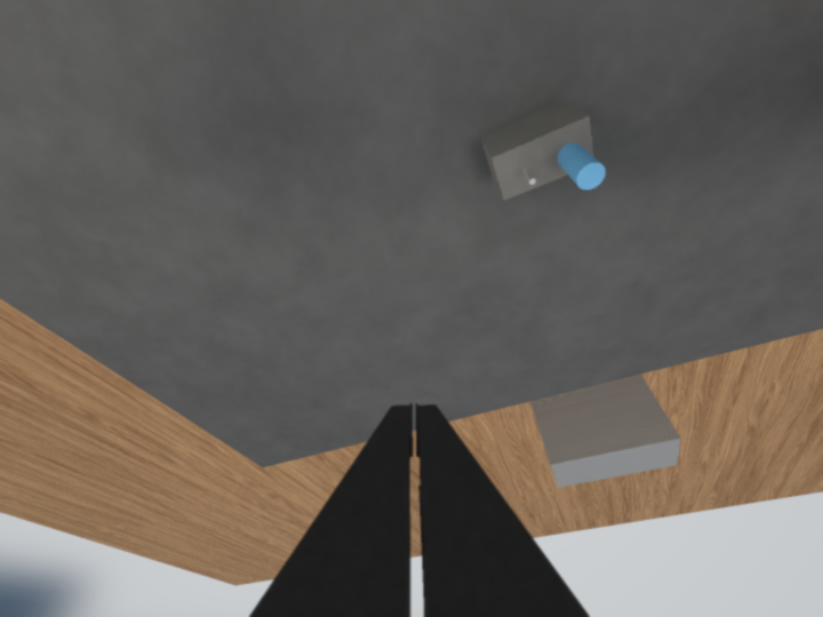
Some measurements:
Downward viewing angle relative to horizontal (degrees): 48 deg
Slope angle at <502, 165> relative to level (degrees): 0 deg
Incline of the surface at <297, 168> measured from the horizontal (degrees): 0 deg
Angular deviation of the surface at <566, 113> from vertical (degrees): 0 deg
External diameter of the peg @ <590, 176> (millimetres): 20 millimetres
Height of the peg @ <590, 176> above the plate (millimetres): 42 millimetres
